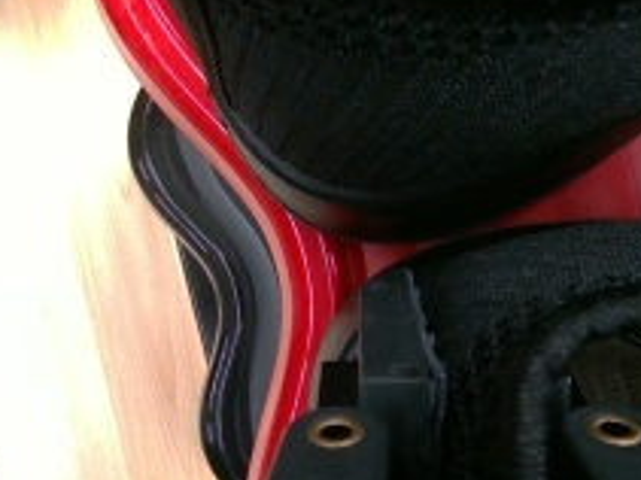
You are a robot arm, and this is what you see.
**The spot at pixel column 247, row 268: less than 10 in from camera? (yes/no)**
No.

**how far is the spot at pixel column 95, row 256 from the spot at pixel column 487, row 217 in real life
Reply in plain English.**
The segment joining the spot at pixel column 487, row 217 and the spot at pixel column 95, row 256 has a length of 14.6 in.

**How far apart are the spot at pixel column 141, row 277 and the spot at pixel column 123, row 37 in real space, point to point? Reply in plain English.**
From the spot at pixel column 141, row 277 to the spot at pixel column 123, row 37 it is 12.2 in.

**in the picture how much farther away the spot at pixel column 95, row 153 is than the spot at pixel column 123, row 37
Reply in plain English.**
The depth offset of the spot at pixel column 95, row 153 relative to the spot at pixel column 123, row 37 is 11.6 in.

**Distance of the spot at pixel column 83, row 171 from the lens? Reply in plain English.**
The distance between the lens and the spot at pixel column 83, row 171 is 18.2 in.

